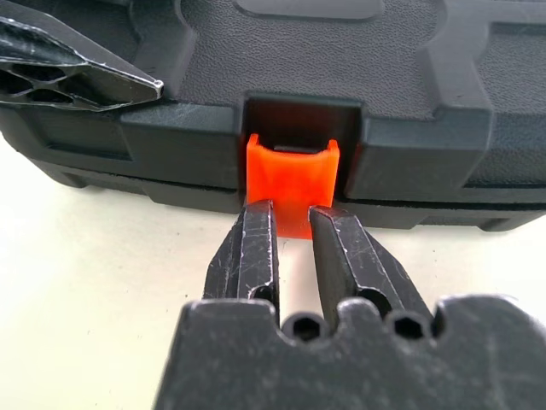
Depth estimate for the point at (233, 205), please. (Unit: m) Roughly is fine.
Around 0.13 meters.
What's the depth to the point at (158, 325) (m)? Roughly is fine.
The depth is 0.13 meters.
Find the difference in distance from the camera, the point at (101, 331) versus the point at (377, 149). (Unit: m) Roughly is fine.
It's 0.03 meters farther away.
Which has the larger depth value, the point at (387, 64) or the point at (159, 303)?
The point at (159, 303) is deeper.
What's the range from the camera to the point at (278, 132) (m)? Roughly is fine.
The camera is 0.11 meters from the point at (278, 132).
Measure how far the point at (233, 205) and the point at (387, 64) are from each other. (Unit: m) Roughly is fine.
That's roughly 0.07 meters.
